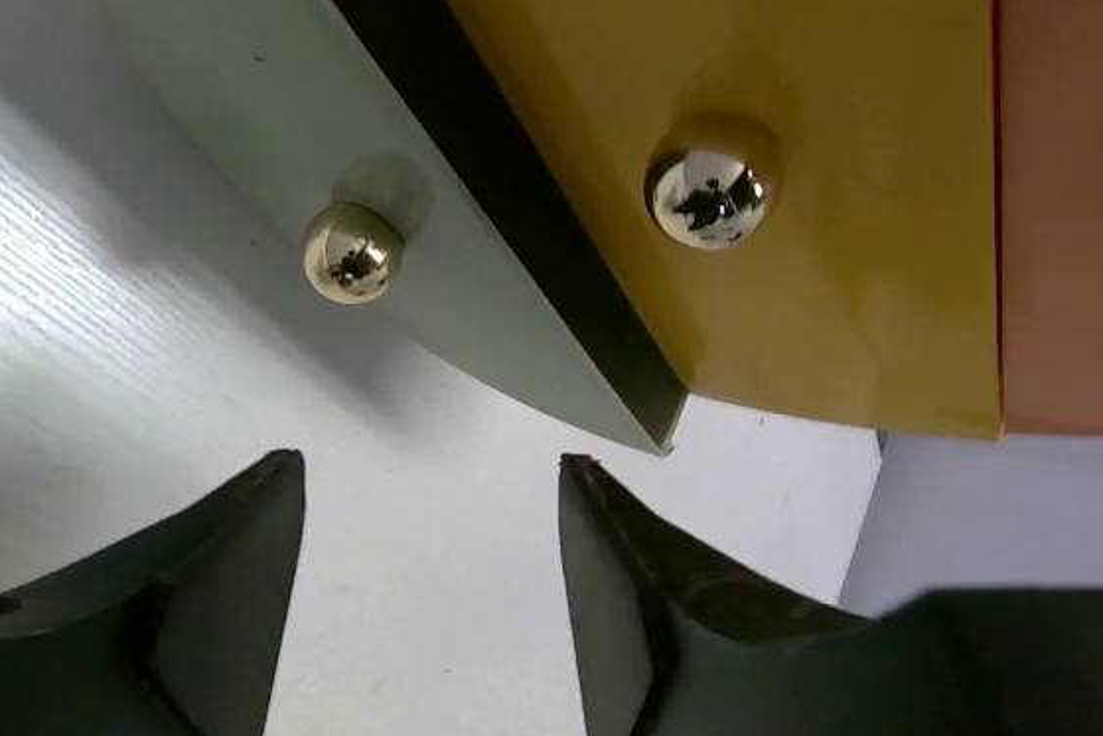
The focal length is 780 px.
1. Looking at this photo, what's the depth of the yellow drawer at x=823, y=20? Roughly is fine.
10 cm
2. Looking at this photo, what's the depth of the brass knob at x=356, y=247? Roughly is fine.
17 cm
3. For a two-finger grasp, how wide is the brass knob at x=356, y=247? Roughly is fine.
2 cm
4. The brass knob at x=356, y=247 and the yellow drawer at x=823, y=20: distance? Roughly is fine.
10 cm
